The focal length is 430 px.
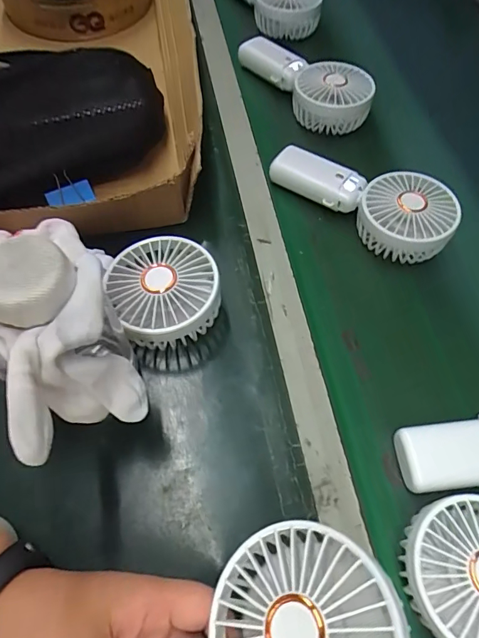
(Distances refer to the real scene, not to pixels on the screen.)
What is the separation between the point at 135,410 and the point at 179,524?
96 millimetres

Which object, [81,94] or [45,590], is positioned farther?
[81,94]

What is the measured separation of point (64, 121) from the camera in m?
0.385

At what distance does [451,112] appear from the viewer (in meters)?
0.532

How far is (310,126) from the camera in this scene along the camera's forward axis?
49.9 cm

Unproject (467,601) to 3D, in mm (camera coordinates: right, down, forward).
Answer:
(133, 165, 252)

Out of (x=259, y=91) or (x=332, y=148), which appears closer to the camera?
(x=332, y=148)

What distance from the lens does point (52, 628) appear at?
0.205 m

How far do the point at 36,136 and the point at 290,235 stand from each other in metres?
0.247

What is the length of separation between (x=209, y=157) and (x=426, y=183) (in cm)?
22.2

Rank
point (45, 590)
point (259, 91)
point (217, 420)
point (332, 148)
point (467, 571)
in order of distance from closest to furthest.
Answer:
point (45, 590), point (467, 571), point (217, 420), point (332, 148), point (259, 91)

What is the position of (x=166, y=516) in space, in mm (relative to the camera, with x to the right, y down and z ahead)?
(-49, 133, 291)

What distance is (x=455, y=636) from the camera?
244mm

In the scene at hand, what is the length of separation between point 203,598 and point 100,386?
0.125 meters

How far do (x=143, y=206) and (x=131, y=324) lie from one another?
0.112 m

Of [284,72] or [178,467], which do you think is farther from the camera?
[284,72]

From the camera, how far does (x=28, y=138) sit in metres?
0.380

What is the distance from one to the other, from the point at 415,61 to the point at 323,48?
0.139m

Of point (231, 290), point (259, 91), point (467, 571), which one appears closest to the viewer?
point (467, 571)

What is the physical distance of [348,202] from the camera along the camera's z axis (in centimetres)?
42.3

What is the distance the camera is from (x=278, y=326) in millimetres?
369

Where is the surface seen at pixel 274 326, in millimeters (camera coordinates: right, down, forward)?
(30, 6, 369)

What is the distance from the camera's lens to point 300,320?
1.213ft
